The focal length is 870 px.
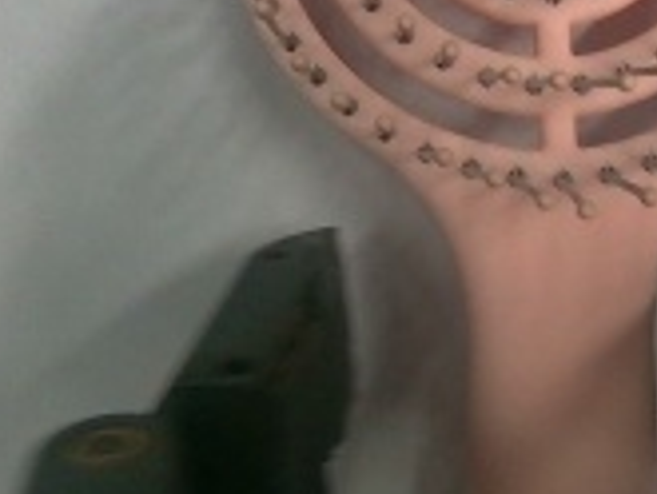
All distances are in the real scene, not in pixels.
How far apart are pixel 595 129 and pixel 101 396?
7.3 cm

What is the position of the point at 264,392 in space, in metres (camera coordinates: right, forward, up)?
(-0.005, 0.070, -0.012)

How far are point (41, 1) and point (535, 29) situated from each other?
6.2 cm

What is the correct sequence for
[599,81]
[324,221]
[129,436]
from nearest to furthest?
1. [129,436]
2. [599,81]
3. [324,221]

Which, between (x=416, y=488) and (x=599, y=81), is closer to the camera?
(x=599, y=81)

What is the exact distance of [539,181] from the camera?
0.093m

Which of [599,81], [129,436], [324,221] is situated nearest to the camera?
[129,436]

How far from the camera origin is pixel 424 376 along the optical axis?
0.116 metres

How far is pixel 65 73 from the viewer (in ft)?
0.378

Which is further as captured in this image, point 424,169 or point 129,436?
point 424,169

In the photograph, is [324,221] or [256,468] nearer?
[256,468]

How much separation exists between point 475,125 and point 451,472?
50mm

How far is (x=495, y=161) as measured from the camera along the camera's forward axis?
9.3 centimetres

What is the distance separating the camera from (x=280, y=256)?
0.304 ft

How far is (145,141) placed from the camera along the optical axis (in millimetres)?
115

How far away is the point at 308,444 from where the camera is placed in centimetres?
7.8

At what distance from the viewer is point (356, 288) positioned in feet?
0.378

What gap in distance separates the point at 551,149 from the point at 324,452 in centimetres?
4.0

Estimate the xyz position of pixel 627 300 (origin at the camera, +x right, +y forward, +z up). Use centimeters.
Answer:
(3.1, 8.7, -0.6)

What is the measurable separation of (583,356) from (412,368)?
0.028 metres

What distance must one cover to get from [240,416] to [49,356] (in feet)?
0.188

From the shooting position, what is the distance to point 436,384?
116 millimetres

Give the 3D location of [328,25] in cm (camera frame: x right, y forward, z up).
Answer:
(0.0, 10.0, 2.5)
